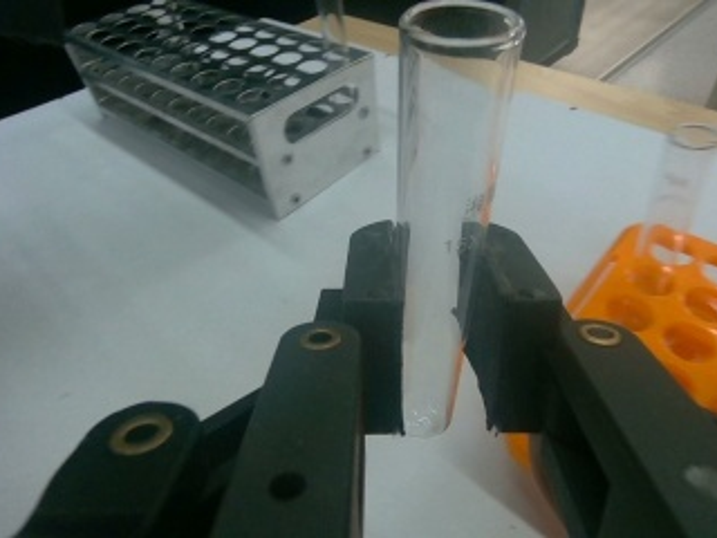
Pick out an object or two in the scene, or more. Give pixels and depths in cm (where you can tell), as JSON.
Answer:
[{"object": "clear glass test tube", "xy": [449, 202]}, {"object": "metal rack", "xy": [256, 101], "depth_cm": 28.0}, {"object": "orange rack", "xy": [706, 337], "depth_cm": 16.9}]

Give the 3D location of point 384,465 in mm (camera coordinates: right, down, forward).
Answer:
(11, 81, 201)

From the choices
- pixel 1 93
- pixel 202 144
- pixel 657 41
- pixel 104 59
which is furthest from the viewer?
pixel 657 41

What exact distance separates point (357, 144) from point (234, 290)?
0.137m

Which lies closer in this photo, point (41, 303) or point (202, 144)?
point (41, 303)

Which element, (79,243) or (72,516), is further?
(79,243)

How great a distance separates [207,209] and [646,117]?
368mm

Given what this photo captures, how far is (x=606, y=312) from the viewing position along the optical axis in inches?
7.17

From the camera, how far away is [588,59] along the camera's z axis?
2001mm

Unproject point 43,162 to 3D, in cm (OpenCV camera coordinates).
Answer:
(-24.6, -8.4, 40.0)

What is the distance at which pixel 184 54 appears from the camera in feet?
1.111

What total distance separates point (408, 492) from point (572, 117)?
315 mm

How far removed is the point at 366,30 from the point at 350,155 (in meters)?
0.334

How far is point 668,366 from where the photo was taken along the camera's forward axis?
0.164m

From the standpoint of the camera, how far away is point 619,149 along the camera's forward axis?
0.339m

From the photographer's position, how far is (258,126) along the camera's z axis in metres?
0.277

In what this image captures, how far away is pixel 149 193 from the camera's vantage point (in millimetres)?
356

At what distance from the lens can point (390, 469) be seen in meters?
0.199
